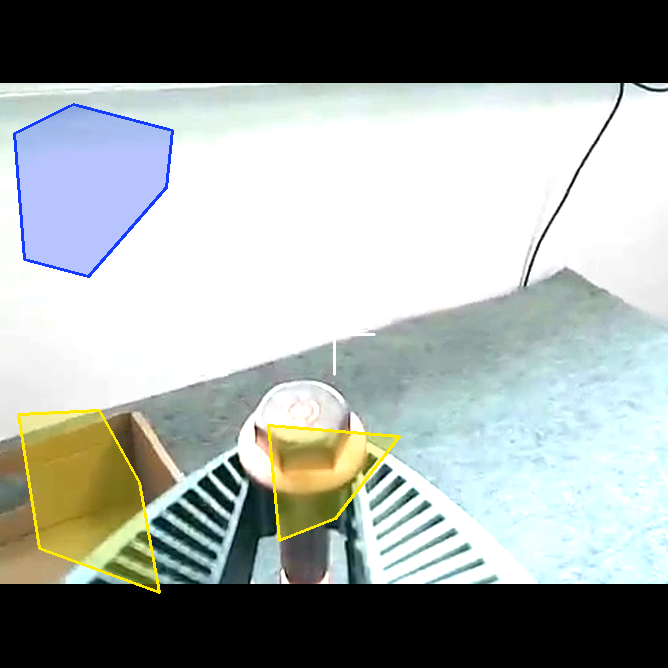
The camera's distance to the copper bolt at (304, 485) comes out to 0.10 m.
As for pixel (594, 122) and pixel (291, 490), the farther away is pixel (594, 122).
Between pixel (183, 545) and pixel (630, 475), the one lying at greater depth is pixel (630, 475).
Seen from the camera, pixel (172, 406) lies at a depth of 0.48 m.
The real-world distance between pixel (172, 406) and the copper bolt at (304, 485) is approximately 0.40 m.
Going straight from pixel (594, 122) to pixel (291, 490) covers 0.70 m.
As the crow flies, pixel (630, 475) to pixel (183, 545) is 0.44 m.
